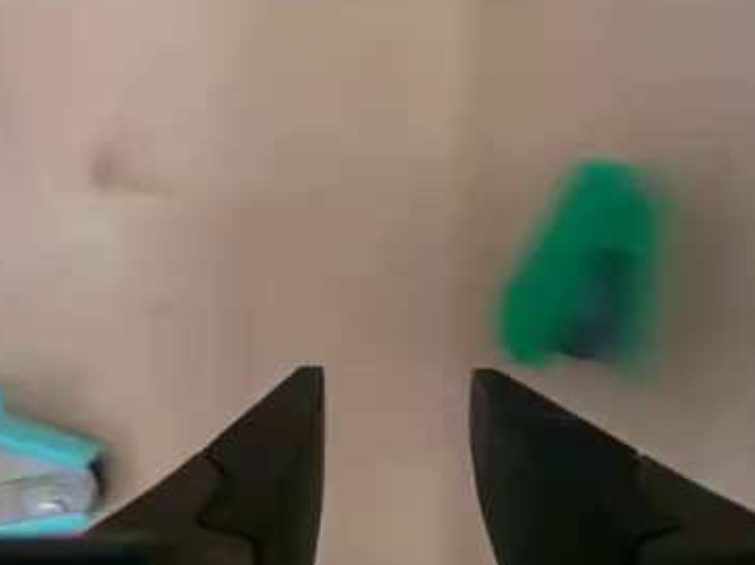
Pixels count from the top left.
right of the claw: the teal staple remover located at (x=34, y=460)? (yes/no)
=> No
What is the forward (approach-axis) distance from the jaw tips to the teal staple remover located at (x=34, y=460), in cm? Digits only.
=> 5.1
